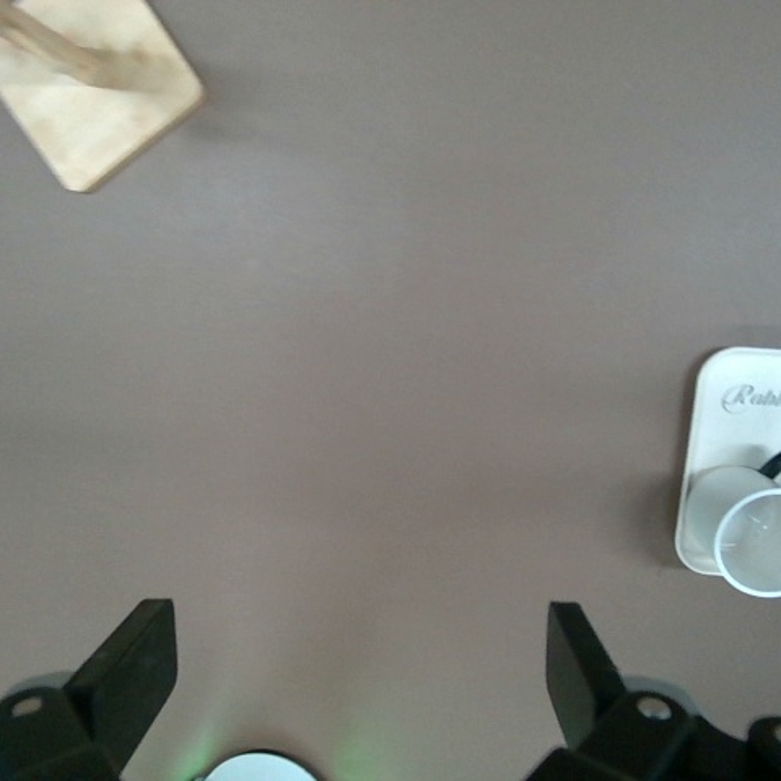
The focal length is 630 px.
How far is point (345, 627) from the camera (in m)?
0.65
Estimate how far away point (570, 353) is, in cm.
58.9
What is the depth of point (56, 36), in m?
0.49
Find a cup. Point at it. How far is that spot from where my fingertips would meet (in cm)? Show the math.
Where the fingertips would meet: at (361, 635), depth ~ 16.4 cm
Cup: at (765, 532), depth ~ 60.1 cm
Forward = object depth - fingertip depth = 60.1 - 16.4 = 43.7 cm
Right of the fingertips ~ 36.1 cm
Down from the fingertips ~ 6.8 cm
Total distance = sqrt(forward**2 + right**2 + down**2) = sqrt(43.7**2 + 36.1**2 + 6.8**2) = 57.1 cm
